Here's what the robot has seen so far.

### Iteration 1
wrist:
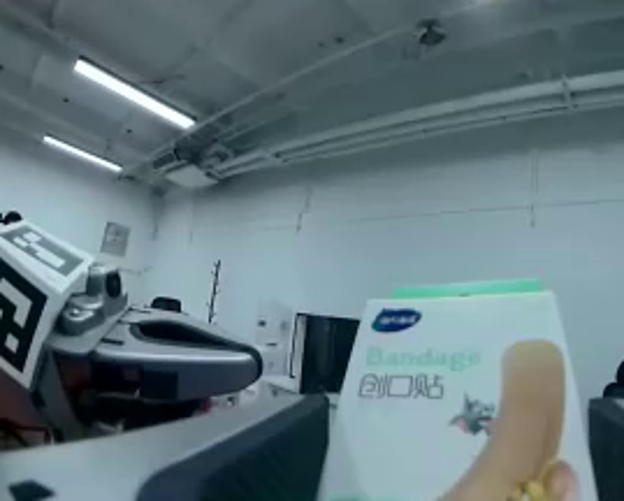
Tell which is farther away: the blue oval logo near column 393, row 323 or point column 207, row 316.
point column 207, row 316


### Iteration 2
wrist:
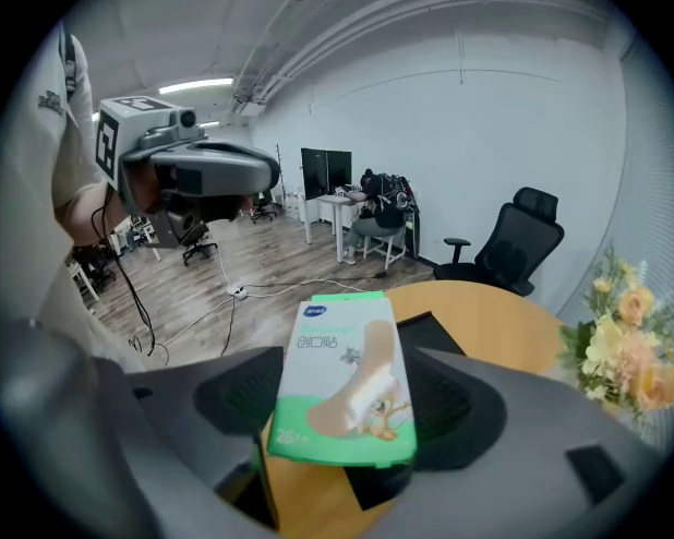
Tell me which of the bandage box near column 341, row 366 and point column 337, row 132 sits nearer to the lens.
bandage box near column 341, row 366

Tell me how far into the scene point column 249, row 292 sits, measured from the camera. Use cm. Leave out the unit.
160.1

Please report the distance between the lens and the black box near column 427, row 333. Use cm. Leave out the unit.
28.9

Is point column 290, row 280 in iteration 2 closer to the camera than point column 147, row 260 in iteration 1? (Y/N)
Y

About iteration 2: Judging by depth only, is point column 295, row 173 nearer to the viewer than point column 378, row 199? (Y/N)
N

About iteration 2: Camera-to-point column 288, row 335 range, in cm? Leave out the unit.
119.8

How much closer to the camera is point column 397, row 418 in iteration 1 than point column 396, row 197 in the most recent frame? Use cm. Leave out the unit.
128.2

